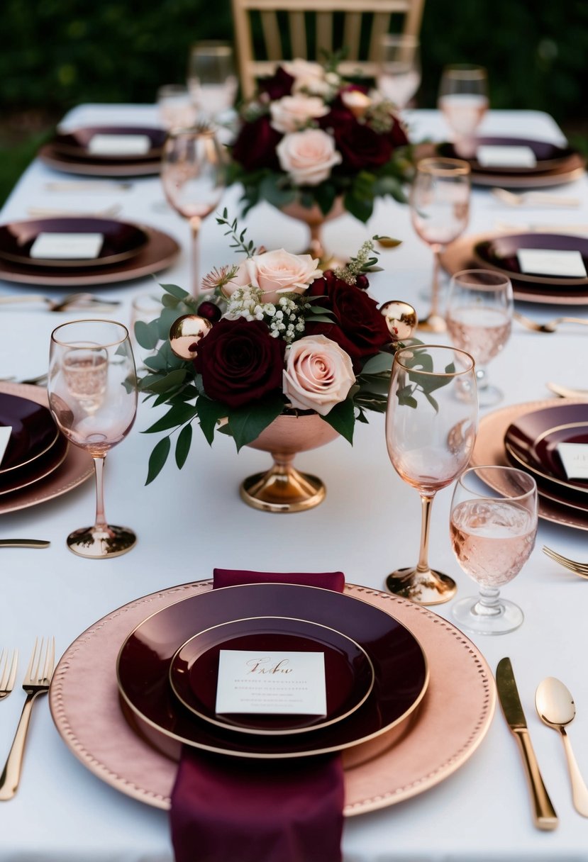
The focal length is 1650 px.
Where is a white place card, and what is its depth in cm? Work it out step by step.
Pixel: (271, 683)
Opposite edges: (217, 680), (325, 685)
Size in pixels = √((325 - 217)² + (685 - 680)²) = 108 px
True size ≈ 8.1 cm
Depth = focal length · true size / size in pixels = 1650 · 8.1 / 108 = 123.8 cm
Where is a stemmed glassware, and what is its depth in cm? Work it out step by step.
Pixel: (430, 445)
Opposite edges: (420, 602), (435, 346)
Size in pixels = √((435 - 420)² + (602 - 346)²) = 256 px
True size ≈ 21.6 cm
Depth = focal length · true size / size in pixels = 1650 · 21.6 / 256 = 139.2 cm
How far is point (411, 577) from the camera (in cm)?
143.6
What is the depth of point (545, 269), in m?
2.096
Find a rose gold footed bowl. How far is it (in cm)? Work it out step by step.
Pixel: (283, 471)
Opposite edges: (270, 511), (309, 413)
Size in pixels = √((309 - 270)² + (511 - 413)²) = 105 px
True size ≈ 10.1 cm
Depth = focal length · true size / size in pixels = 1650 · 10.1 / 105 = 158.7 cm
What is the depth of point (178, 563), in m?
1.461
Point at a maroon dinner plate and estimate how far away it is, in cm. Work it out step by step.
Pixel: (267, 602)
Opposite edges: (117, 674), (425, 663)
Size in pixels = √((425 - 117)² + (674 - 663)²) = 308 px
True size ≈ 23.4 cm
Depth = focal length · true size / size in pixels = 1650 · 23.4 / 308 = 125.4 cm
